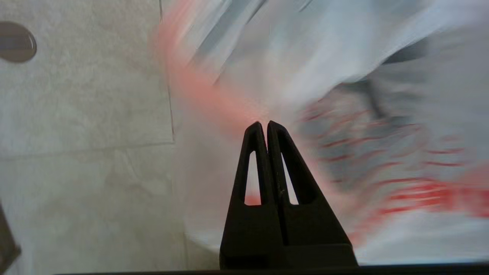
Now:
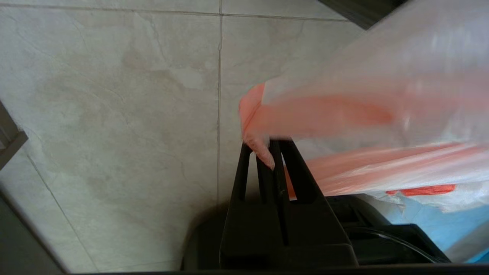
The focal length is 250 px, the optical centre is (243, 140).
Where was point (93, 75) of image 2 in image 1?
[83, 194]
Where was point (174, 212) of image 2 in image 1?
out of view
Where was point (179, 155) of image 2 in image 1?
[152, 251]
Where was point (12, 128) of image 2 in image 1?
[11, 245]
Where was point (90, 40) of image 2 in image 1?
[83, 170]
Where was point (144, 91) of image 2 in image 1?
[122, 200]
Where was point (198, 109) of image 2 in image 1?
[164, 209]
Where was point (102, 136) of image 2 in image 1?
[86, 242]
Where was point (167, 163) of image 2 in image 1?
[141, 260]
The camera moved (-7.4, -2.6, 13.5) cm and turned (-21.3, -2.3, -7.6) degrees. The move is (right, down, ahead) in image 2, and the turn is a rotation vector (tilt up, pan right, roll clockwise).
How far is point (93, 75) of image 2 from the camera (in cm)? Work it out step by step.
Match in image 1: (83, 194)
Lens distortion: small
With the camera's turn undone = (83, 194) rotated by (21.3, 2.3, 7.6) degrees = (97, 79)
Disparity in x = 97 - 93 = 4 px, too small to triangulate
Estimated depth: about 34.7 cm
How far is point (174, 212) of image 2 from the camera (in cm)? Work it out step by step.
Match in image 1: out of view, so can't triangulate
Estimated depth: about 54.7 cm
